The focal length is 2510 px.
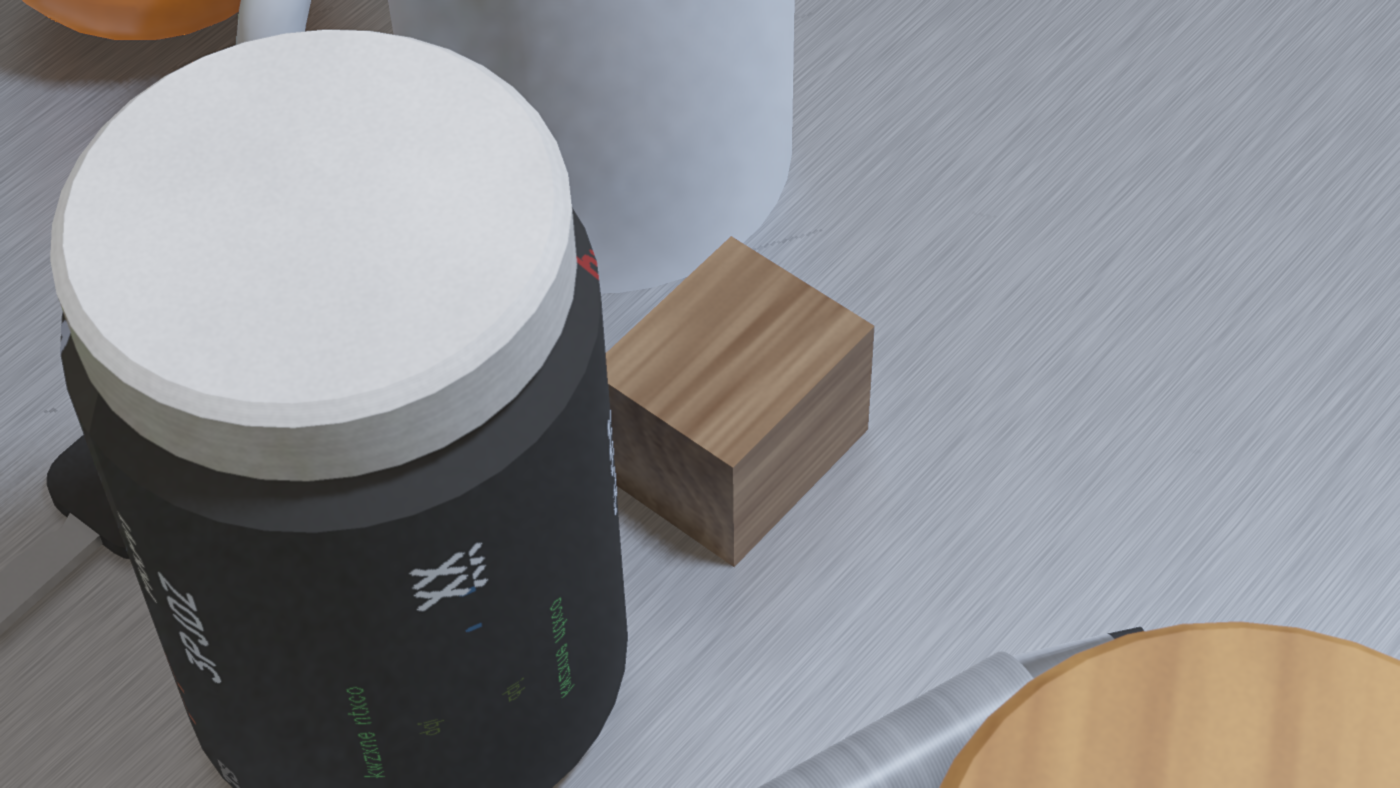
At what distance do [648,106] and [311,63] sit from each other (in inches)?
3.65

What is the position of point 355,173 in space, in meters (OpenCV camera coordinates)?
(-0.043, -0.027, 0.312)

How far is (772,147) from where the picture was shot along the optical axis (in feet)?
1.444

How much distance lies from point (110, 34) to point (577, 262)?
0.172 meters

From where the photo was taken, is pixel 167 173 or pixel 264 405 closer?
pixel 264 405

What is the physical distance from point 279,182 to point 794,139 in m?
0.169

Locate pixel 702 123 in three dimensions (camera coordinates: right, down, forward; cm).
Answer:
(0.0, -4.5, 41.6)

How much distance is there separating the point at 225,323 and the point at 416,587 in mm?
44

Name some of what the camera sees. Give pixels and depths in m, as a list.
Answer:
- block [736, 398]: 0.393 m

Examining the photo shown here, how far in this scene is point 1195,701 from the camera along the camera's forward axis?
0.246m

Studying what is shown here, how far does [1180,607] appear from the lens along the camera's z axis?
402 millimetres

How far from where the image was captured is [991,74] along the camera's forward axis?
1.551ft

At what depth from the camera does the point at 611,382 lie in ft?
1.298

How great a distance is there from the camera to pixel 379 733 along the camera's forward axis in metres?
0.346

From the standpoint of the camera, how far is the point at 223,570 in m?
0.316

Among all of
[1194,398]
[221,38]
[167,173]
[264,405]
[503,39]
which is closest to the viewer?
[264,405]

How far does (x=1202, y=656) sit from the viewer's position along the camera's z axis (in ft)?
0.818

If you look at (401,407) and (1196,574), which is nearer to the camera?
(401,407)
